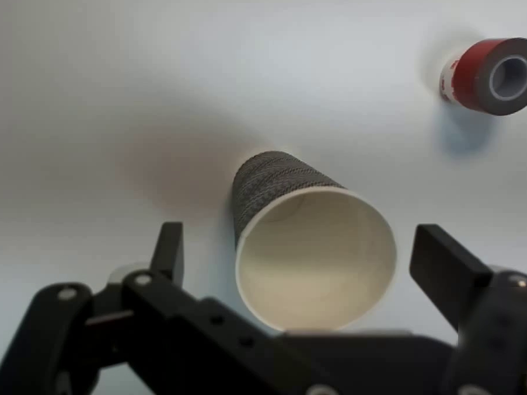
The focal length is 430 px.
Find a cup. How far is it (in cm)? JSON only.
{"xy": [314, 238], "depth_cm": 31.1}
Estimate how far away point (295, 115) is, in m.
0.34
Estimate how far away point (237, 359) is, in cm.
8.0
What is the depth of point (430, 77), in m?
0.34
